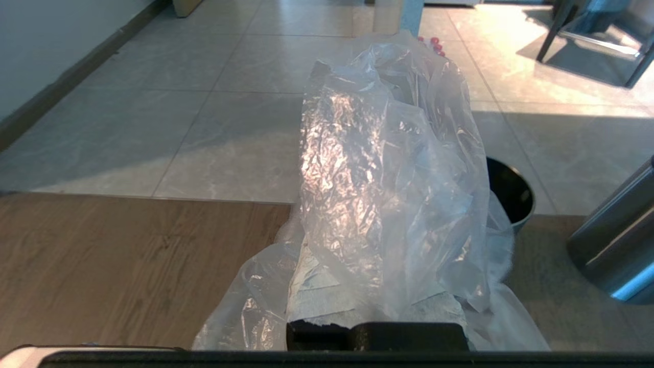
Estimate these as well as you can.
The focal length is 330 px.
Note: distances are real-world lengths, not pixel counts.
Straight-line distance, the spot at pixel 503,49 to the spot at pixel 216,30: 1.58 m.
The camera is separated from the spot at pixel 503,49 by 1.74 m.
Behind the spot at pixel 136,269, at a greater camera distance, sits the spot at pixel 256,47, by 0.88 m.
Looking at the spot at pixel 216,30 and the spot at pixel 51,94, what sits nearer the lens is the spot at pixel 51,94.
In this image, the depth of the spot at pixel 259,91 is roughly 1.42 m.
